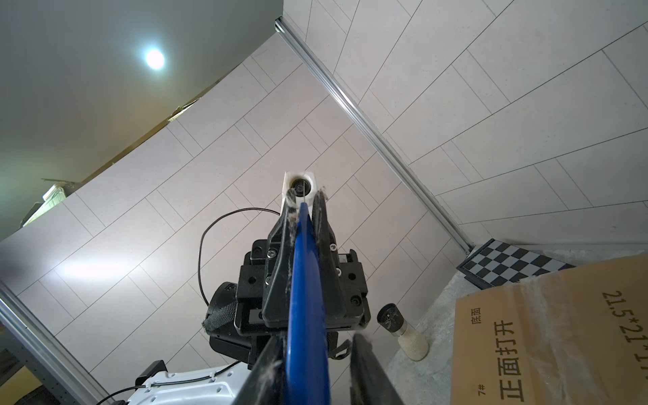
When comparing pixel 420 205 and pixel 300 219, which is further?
pixel 420 205

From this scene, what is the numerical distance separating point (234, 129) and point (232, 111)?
58 mm

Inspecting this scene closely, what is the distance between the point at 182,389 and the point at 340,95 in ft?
2.644

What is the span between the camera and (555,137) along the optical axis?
1.384ft

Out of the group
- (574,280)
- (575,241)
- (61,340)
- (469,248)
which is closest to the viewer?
(574,280)

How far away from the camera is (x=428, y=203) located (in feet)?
2.552

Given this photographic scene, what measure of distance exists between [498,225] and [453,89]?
39.1 centimetres

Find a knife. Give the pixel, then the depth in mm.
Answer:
(304,280), 100 mm

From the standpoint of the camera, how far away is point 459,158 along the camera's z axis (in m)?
0.603

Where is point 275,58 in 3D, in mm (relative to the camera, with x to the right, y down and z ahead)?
(-126, -520, 788)

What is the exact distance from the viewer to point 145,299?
25.13 inches

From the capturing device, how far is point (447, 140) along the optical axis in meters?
0.594

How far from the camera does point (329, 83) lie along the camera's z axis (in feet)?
2.519

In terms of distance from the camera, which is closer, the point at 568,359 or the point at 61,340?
the point at 568,359

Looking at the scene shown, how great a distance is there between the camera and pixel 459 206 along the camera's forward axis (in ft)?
2.357

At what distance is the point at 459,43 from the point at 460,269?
1.694ft

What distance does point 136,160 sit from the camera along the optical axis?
2.267 ft

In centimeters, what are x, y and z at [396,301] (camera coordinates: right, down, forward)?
(27.7, 25.3, 74.3)
